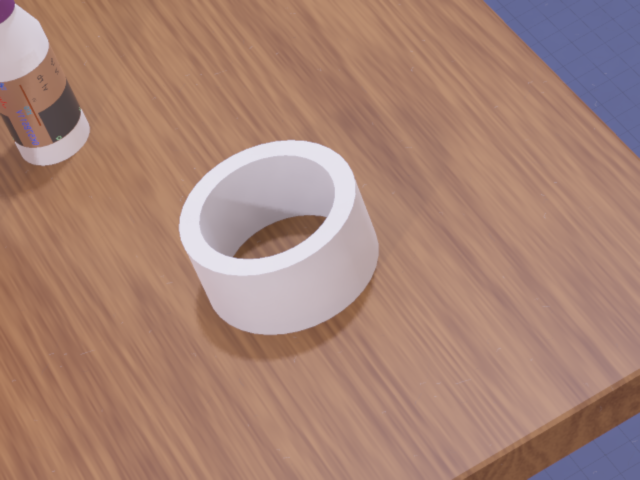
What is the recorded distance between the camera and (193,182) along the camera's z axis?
1322 millimetres

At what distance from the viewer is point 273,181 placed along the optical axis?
126.0cm

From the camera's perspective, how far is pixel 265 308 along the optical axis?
120.6 centimetres

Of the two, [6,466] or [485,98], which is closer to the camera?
[6,466]

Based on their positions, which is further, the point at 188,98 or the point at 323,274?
the point at 188,98

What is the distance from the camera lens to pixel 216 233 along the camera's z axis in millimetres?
1251

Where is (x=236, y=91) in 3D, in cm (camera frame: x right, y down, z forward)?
(-5.0, -8.9, 136.7)

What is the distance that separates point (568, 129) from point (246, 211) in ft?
0.60

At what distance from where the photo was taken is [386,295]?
3.996 feet

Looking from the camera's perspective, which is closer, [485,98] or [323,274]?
[323,274]

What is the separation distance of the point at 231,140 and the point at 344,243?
6.47 inches

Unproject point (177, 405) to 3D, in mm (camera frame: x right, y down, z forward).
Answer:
(-75, 87, 1206)

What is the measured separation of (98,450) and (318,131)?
0.24m

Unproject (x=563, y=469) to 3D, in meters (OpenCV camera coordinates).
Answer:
(0.236, 0.223, 2.217)

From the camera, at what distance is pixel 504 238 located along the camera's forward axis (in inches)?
48.13

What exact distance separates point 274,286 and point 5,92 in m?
0.23

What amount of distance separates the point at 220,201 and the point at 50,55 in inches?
6.22

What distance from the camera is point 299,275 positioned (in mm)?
1191

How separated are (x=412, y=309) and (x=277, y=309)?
0.07 metres

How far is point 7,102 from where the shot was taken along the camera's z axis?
4.377 ft

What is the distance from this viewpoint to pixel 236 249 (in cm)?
127.3
